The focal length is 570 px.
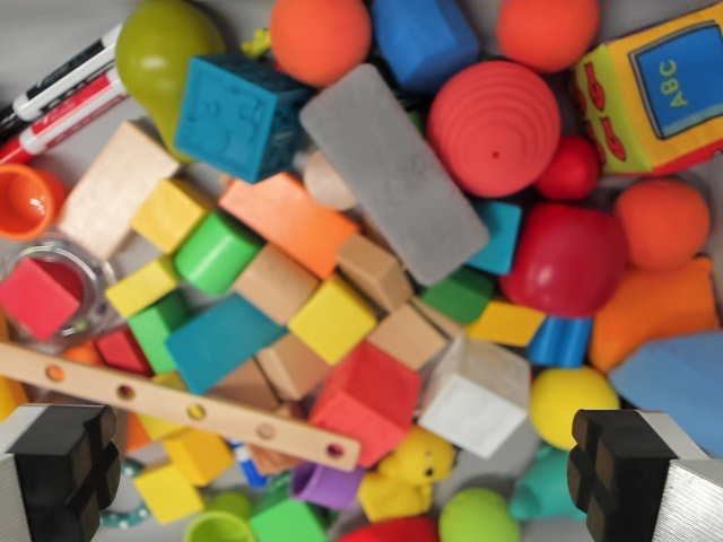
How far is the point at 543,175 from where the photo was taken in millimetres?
365

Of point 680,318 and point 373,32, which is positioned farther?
point 680,318

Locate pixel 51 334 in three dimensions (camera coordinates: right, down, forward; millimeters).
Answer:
(-217, 42, 395)

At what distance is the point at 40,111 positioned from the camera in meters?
0.382

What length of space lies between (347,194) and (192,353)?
15.1cm

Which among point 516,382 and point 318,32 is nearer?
point 318,32

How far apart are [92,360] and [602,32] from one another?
41.6 centimetres

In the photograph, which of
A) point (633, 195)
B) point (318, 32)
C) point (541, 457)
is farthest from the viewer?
point (541, 457)

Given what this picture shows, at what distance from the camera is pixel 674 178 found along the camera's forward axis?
1.294 ft

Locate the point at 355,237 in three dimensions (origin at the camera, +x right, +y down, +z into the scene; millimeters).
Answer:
(-9, -24, 391)

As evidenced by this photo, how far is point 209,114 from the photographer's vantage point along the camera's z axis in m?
0.325

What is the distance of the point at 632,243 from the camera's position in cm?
37.7

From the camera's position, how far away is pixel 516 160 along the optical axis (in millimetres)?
328

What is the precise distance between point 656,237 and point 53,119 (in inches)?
15.72

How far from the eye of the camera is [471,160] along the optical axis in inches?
13.04

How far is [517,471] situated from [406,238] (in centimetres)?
24.1

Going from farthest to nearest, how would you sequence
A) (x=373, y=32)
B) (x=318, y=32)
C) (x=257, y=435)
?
(x=257, y=435), (x=373, y=32), (x=318, y=32)

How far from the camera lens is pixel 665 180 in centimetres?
37.7

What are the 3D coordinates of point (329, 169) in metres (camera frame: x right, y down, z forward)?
(-0.025, -0.065, 0.361)

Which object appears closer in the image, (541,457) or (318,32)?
(318,32)

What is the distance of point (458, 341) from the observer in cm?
41.1

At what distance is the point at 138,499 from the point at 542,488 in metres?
0.322

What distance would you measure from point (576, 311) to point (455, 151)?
12.7 centimetres
